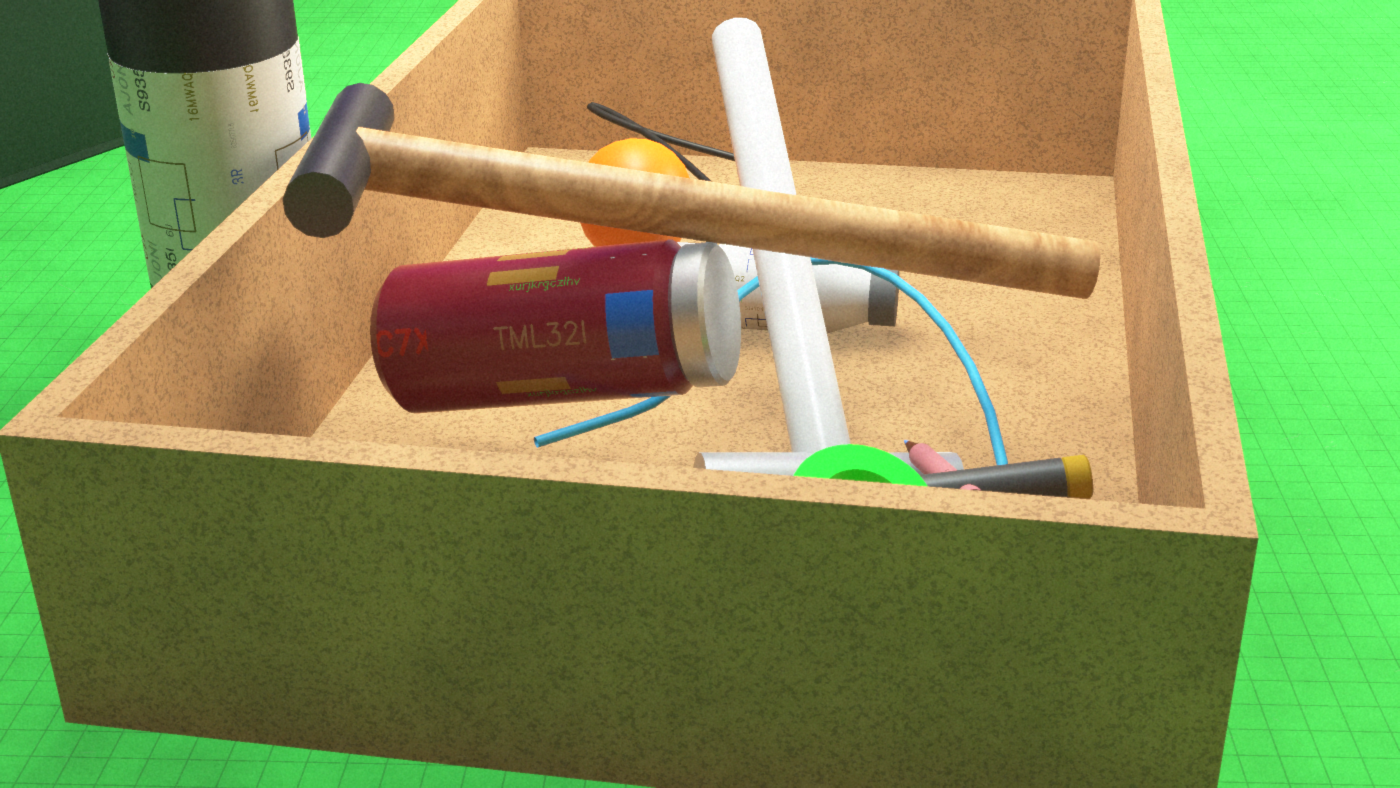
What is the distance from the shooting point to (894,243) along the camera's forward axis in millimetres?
716

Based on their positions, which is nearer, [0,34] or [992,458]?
[992,458]

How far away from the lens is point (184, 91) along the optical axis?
2.602 feet

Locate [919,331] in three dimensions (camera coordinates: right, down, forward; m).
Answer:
(0.112, -0.032, 0.887)

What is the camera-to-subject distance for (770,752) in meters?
0.577

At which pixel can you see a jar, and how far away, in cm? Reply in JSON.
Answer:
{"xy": [557, 326], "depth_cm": 71.0}

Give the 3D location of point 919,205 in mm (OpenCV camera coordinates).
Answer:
(131, -112, 1034)

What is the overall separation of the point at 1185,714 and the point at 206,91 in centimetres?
51.3

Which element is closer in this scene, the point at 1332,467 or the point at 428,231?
the point at 1332,467

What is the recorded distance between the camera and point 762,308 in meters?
0.868

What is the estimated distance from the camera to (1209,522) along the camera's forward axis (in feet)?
1.685

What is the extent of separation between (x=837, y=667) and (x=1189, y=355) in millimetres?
170

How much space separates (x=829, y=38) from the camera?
106.0cm

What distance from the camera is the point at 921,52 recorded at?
1.054 metres

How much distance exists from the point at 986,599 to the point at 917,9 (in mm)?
589

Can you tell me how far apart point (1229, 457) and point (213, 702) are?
1.163 feet

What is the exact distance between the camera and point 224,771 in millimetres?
604

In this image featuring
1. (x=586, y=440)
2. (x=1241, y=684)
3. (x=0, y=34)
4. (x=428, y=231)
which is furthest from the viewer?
(x=0, y=34)
